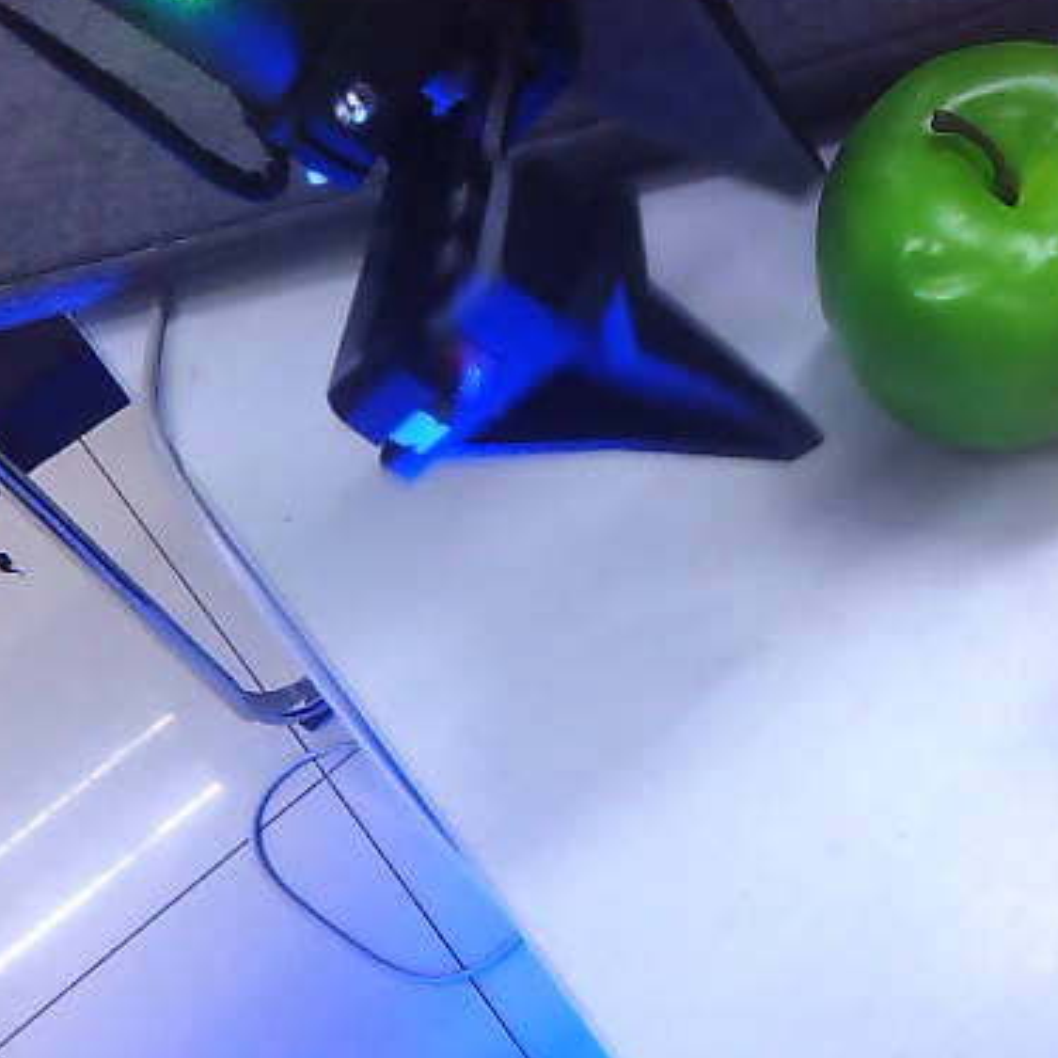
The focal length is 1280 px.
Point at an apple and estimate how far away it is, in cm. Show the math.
Location: (1011, 249)
Opposite edges: (1010, 43), (1010, 450)
Size in pixels = 450 − 43 = 407 px
Actual size ≈ 8.2 cm
Distance = focal length × actual size ÷ size in pixels = 1280 × 8.2 ÷ 407 = 25.8 cm
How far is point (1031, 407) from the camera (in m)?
0.264
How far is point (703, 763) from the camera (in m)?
0.287
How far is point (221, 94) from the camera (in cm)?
38.5
